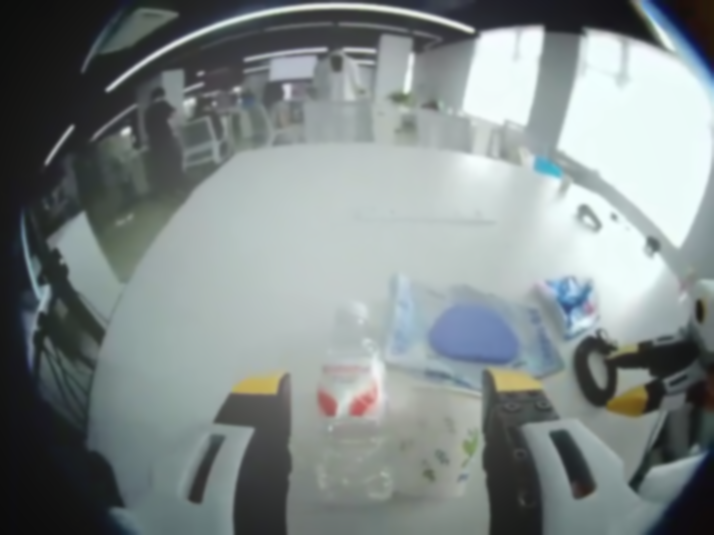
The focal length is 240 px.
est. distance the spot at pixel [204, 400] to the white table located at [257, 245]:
0.242 m
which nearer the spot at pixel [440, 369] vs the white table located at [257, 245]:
the spot at pixel [440, 369]
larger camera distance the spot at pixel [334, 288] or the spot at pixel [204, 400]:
the spot at pixel [334, 288]
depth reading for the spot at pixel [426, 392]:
0.143 m
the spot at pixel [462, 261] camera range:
0.351 m
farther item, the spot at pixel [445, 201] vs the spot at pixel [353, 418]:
the spot at pixel [445, 201]
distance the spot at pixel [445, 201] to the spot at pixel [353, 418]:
0.477 m
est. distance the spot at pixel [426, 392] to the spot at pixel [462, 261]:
0.249 m
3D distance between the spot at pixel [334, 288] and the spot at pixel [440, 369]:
0.157 m
